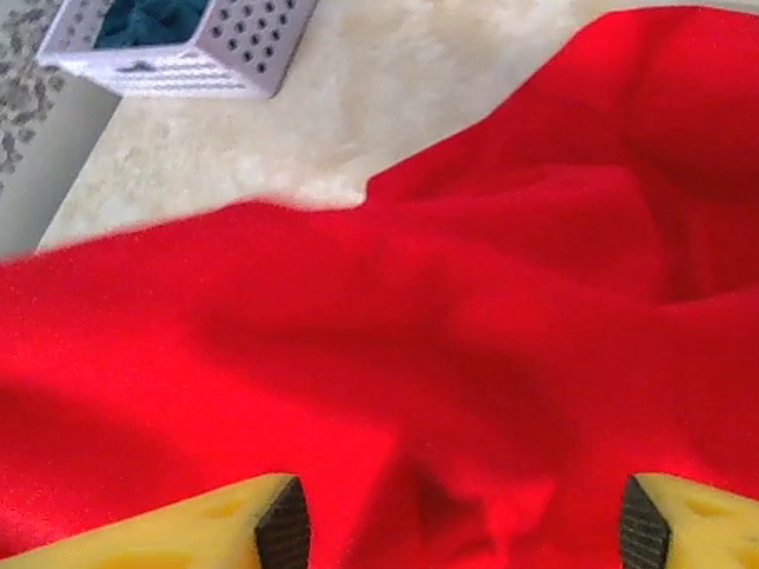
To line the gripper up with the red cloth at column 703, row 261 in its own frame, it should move 10.6 cm right and 5.3 cm down.
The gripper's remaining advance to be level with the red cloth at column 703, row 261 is 18.9 cm.
